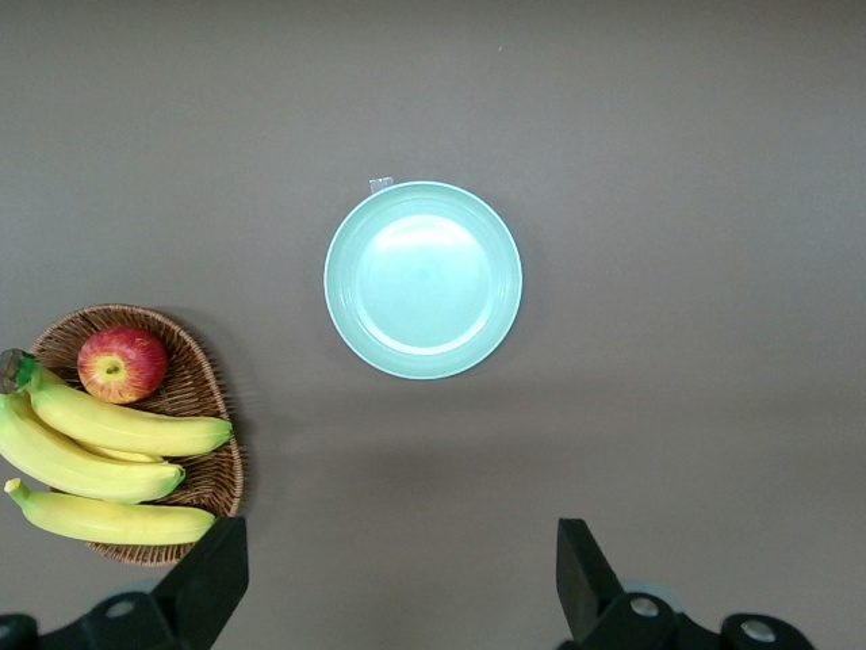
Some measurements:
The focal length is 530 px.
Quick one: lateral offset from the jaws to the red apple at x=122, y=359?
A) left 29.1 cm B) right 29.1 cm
A) left 29.1 cm
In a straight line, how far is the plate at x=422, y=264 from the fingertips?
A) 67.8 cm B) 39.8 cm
B) 39.8 cm
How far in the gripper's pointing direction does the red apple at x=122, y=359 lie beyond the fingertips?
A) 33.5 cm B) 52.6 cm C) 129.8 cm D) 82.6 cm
A) 33.5 cm
